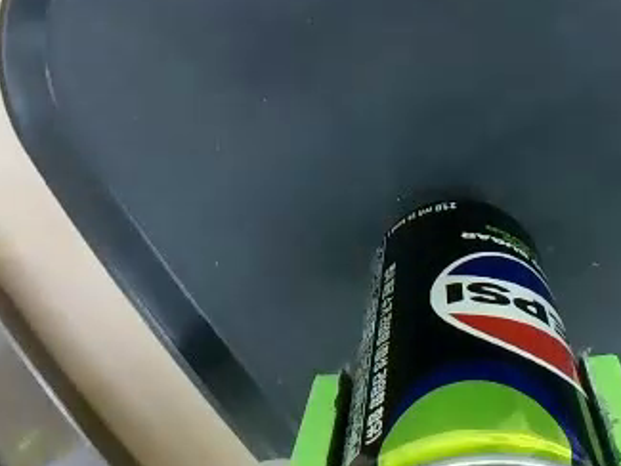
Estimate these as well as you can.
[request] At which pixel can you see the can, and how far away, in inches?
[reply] (461, 386), 5 inches
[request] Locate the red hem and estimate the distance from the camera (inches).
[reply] not in this picture
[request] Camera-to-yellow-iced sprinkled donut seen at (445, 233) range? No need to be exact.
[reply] no yellow-iced sprinkled donut visible
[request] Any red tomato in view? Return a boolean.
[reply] false
